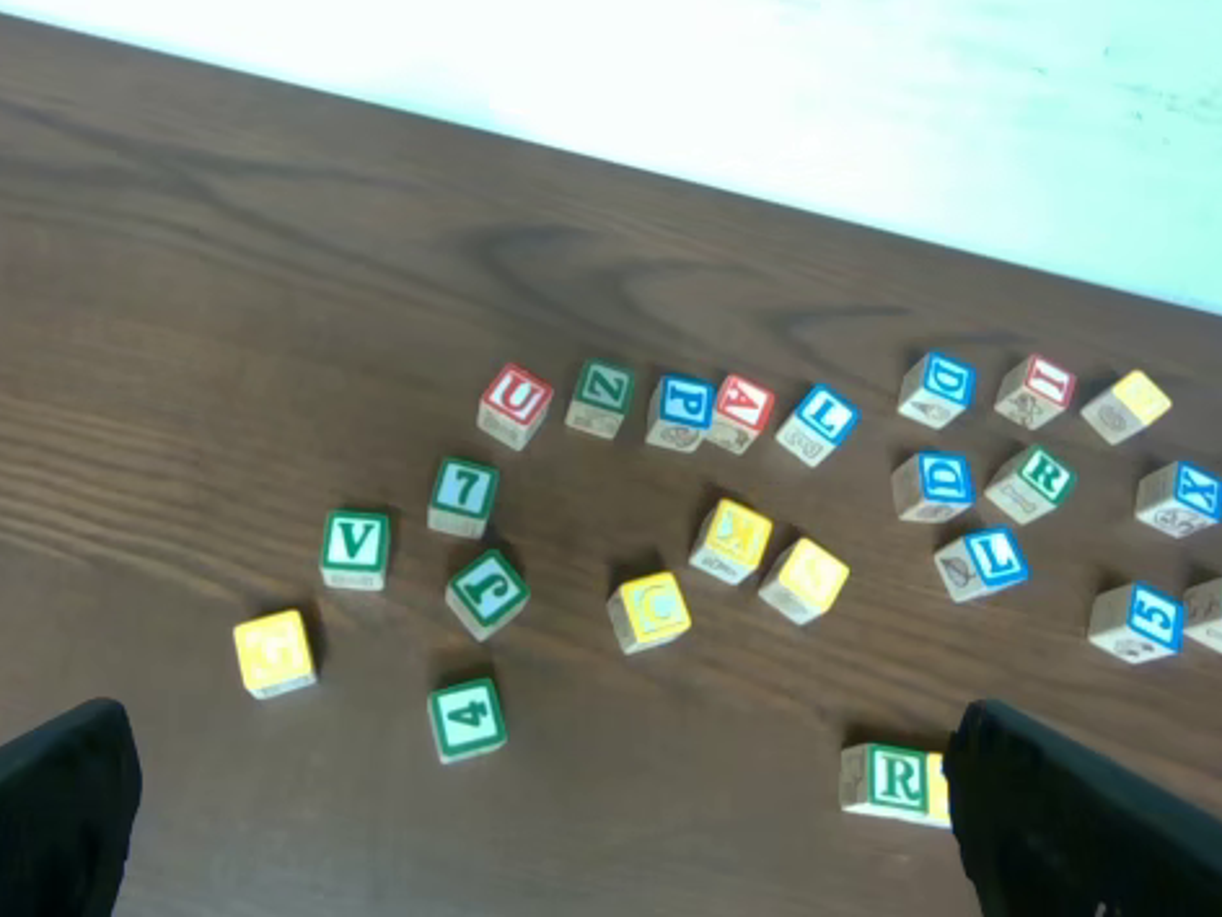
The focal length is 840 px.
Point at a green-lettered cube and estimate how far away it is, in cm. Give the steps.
Position in the image: (464, 708)
Endpoints: (456, 685), (476, 754)
Size in the image = √((476 - 456)² + (754 - 685)²) = 72 px
Actual size ≈ 3.2 cm
Distance from the camera = focal length · actual size / size in the image = 840 · 3.2 / 72 = 37.3 cm
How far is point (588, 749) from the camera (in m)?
0.41
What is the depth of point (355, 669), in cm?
41.6
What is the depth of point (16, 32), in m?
0.56
